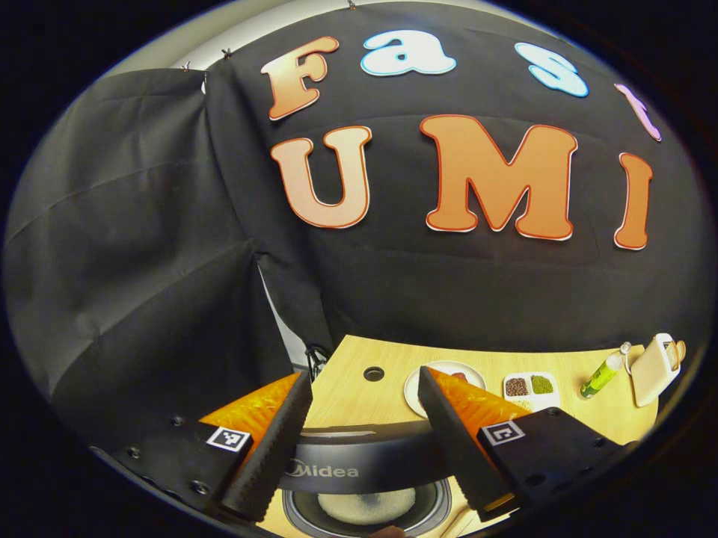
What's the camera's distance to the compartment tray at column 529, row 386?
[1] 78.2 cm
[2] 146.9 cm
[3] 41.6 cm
3
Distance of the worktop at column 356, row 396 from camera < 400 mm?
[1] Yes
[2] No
2
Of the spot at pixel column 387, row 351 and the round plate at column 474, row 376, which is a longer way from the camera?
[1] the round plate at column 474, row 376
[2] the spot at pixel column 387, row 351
2
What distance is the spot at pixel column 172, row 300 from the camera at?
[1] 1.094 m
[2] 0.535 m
2
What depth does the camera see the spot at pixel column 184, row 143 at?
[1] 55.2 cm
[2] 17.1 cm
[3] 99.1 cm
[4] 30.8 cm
1
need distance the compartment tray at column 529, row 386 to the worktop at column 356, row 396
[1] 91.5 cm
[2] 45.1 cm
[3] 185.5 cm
2
